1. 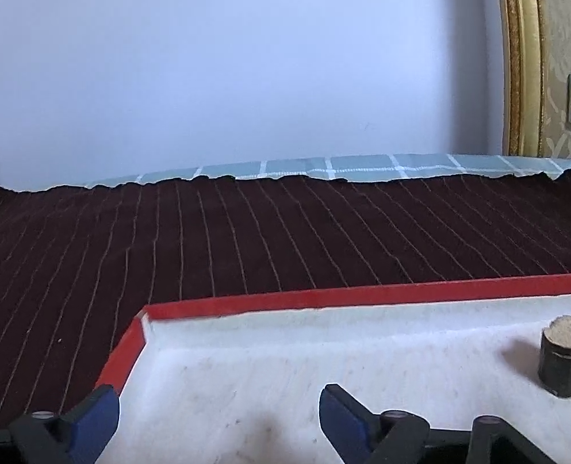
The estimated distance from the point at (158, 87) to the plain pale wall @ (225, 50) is 155 mm.
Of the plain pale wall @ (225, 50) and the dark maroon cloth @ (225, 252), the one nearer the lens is the dark maroon cloth.
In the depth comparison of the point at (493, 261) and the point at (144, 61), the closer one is the point at (493, 261).
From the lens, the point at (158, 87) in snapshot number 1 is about 810 mm away.
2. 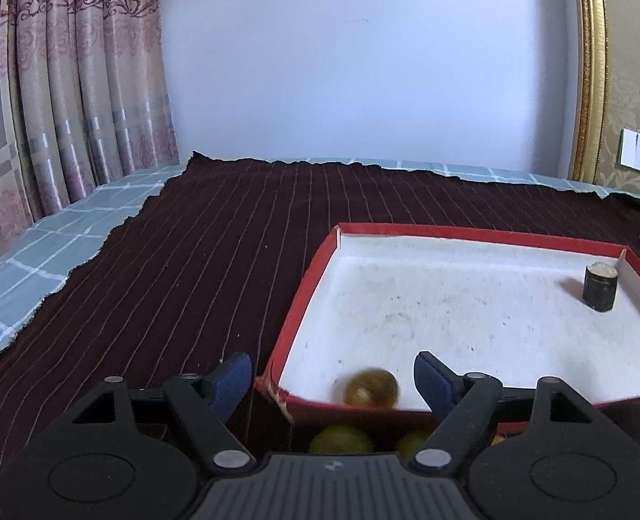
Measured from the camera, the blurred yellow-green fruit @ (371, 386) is 164 mm away.
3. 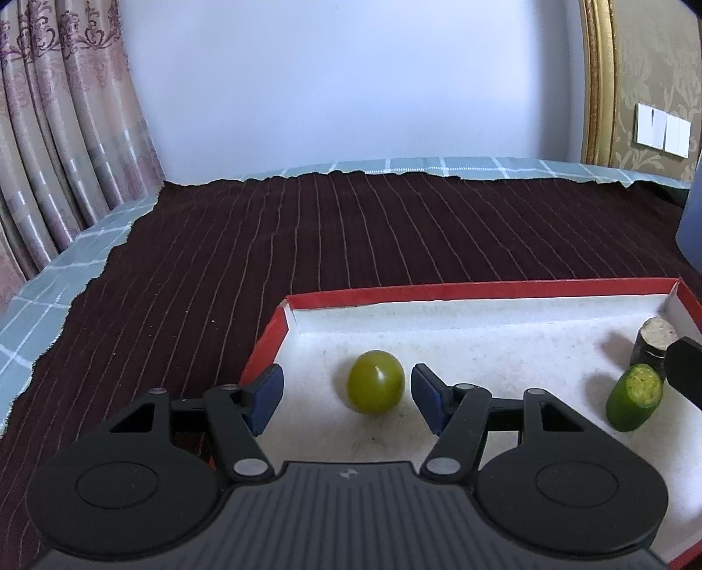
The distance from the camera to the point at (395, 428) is 164 mm.
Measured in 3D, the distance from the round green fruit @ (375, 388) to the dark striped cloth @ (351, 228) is 209 mm.
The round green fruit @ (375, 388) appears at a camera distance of 158 mm.
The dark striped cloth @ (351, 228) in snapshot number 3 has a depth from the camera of 333 mm.
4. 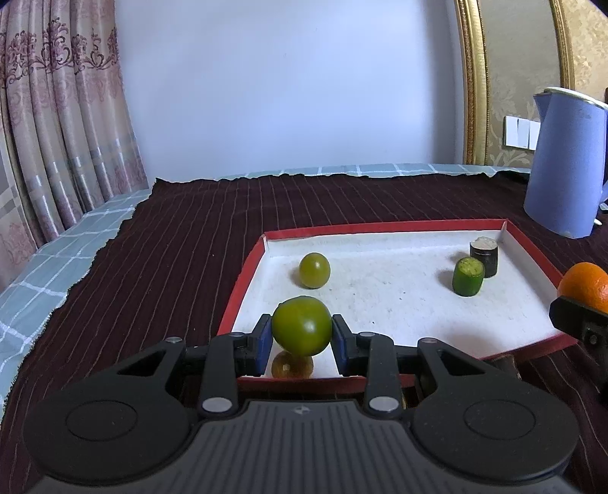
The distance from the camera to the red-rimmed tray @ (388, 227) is 312 mm.
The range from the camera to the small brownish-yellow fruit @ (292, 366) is 181 mm.
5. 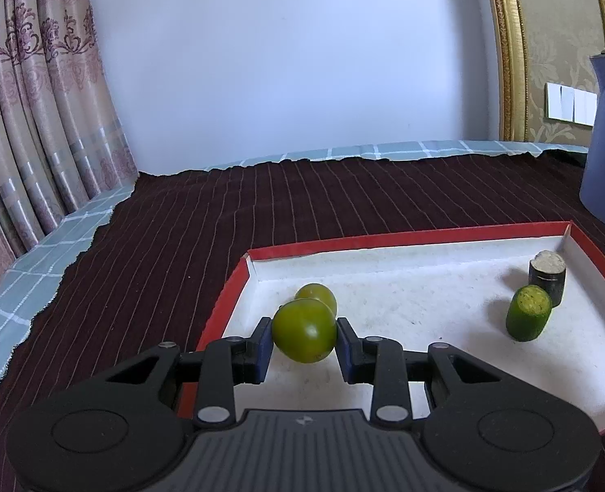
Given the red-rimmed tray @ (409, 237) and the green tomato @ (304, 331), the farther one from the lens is the red-rimmed tray.
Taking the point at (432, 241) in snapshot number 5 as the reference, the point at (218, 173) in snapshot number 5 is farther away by 324 mm.
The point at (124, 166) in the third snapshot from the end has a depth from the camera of 829 mm.
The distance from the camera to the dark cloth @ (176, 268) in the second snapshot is 324 mm.
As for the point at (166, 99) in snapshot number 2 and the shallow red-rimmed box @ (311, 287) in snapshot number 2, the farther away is the point at (166, 99) in snapshot number 2.
